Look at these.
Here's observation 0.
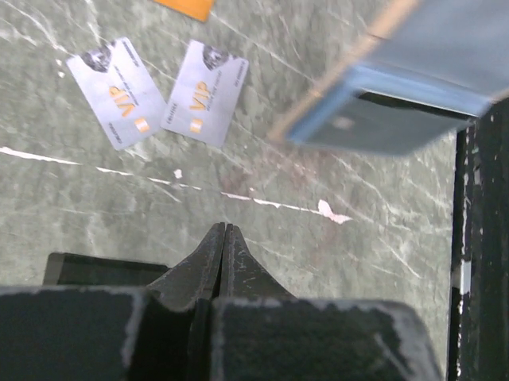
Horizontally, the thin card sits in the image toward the left.
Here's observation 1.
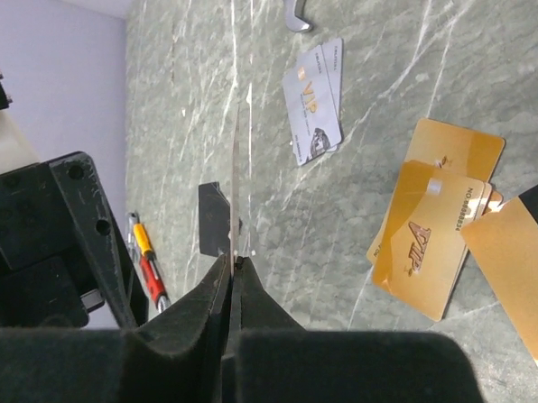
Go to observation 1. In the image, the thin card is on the right.
